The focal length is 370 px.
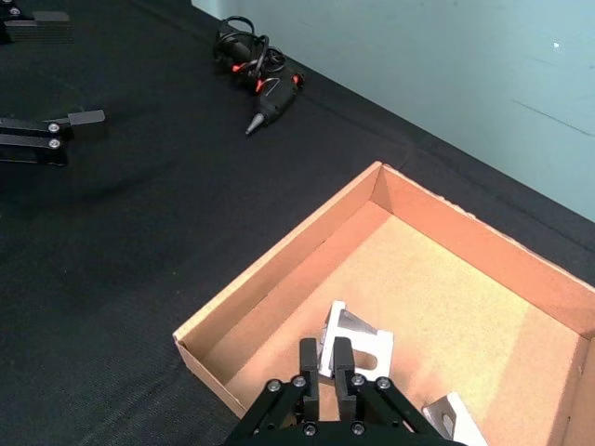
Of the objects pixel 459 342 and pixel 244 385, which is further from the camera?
pixel 459 342

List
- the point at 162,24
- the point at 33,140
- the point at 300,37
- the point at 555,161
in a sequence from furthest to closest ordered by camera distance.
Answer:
the point at 300,37 > the point at 555,161 > the point at 162,24 > the point at 33,140

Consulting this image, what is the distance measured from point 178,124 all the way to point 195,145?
0.123 ft

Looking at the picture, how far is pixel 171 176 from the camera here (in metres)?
0.314

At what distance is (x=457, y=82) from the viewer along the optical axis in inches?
24.39

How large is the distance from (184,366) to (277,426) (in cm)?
11.7

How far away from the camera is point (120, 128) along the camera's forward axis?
1.135ft

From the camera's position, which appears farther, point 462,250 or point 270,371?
point 462,250

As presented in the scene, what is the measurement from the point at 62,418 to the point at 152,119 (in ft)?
0.880

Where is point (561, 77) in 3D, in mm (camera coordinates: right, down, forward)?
(377, -209, 517)

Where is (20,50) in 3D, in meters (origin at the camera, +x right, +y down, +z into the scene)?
(-0.317, -0.199, 0.417)

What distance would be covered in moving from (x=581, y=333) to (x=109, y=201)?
0.364m

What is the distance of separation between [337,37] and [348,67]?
0.199 ft

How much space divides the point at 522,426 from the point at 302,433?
7.08 inches

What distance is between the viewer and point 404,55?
2.164ft

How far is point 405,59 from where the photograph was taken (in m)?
0.662

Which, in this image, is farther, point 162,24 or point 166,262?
point 162,24

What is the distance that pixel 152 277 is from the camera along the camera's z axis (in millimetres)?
250

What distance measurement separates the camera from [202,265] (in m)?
0.260

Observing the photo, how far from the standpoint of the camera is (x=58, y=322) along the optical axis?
222mm

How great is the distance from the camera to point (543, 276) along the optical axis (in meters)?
0.253

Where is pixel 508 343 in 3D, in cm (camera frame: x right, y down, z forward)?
(14.3, 8.1, 24.6)

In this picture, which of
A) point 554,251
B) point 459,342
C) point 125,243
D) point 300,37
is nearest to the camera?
point 459,342
